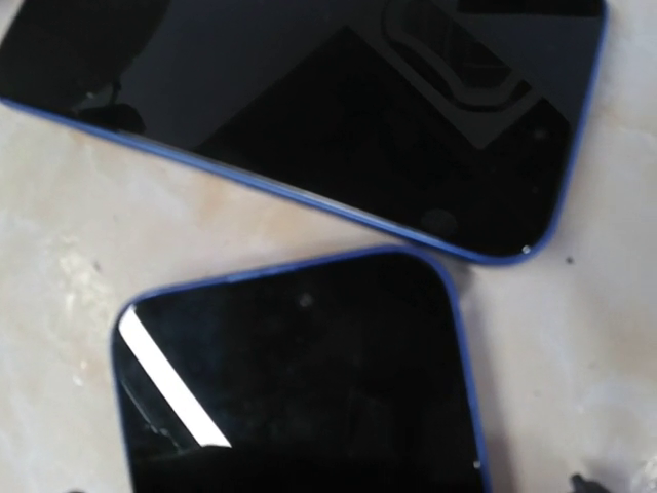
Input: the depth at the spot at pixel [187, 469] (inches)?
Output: Around 3.9 inches.
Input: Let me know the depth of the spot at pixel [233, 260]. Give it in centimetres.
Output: Its depth is about 11.2 centimetres.
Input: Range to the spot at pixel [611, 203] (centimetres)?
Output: I'd estimate 10.1 centimetres.
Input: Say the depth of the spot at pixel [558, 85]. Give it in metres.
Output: About 0.097 metres.
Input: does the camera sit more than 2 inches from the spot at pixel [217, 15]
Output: Yes.
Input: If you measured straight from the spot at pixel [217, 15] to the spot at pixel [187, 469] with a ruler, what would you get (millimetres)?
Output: I get 99 millimetres.
